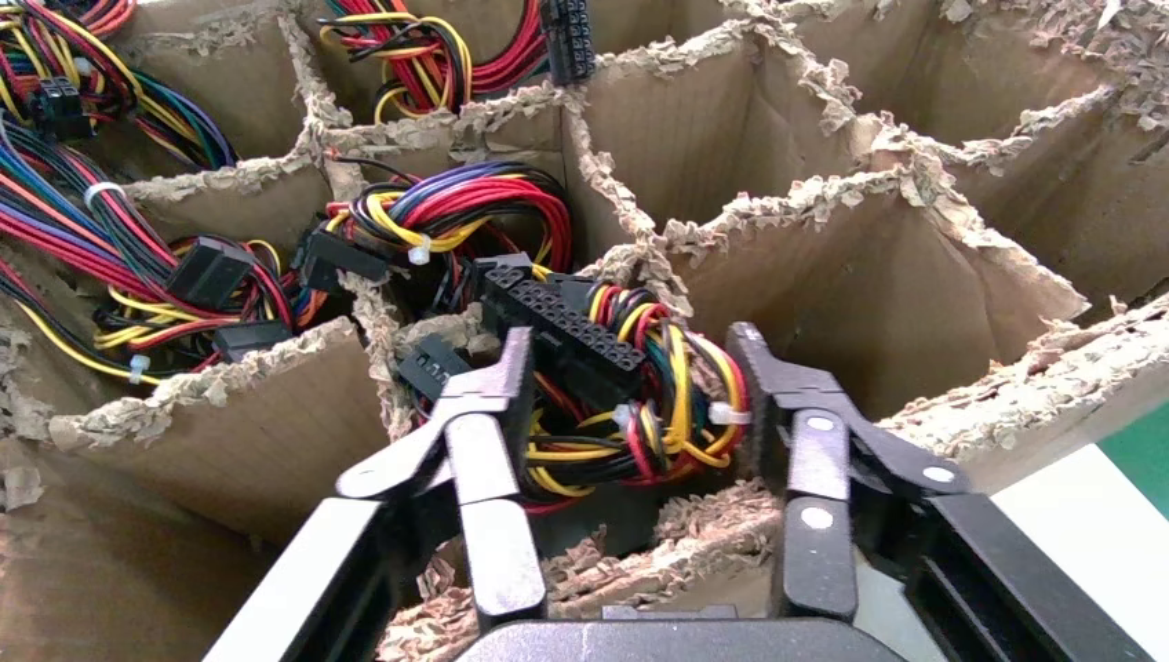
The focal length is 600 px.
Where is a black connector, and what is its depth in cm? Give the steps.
Location: (217, 262)
Opposite edges: (185, 256), (234, 290)
Apparent size = sqrt((234 - 185)^2 + (290 - 256)^2) = 60 px
True size: about 1.7 cm
Distance from the camera = focal length * true size / apparent size = 600 * 1.7 / 60 = 17.0 cm
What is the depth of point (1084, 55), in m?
0.21
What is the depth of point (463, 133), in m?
0.23
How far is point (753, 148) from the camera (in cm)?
26.7
